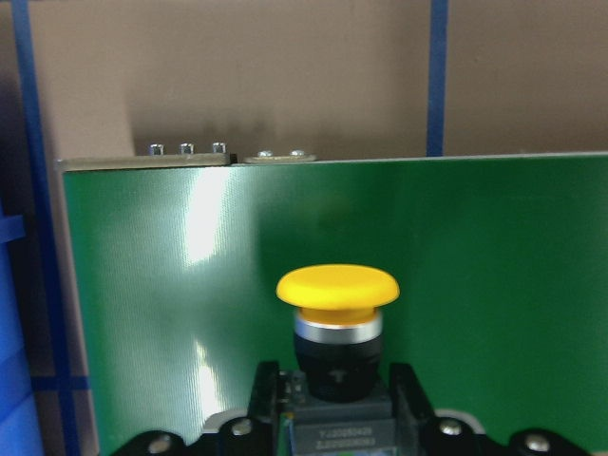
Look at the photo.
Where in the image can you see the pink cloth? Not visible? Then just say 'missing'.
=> missing
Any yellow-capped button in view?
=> yes
